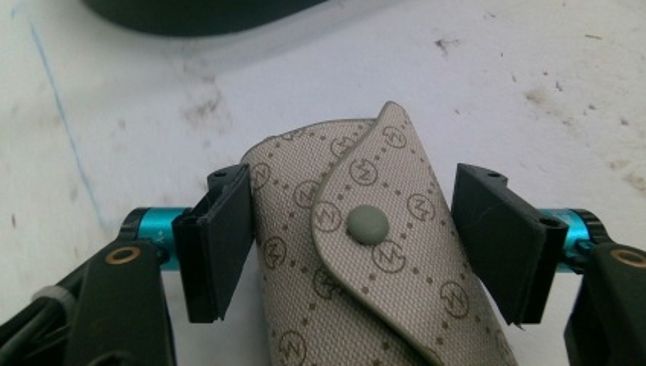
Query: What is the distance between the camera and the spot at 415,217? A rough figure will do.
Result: About 3 in
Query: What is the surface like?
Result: White, with smudges and marks
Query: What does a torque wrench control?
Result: How tightly a fastener is turned
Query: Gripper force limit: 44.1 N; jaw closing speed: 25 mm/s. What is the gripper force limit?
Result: The gripper force limit is 44.1 N.
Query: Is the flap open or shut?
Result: Shut
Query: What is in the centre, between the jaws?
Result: A beige patterned pouch or case
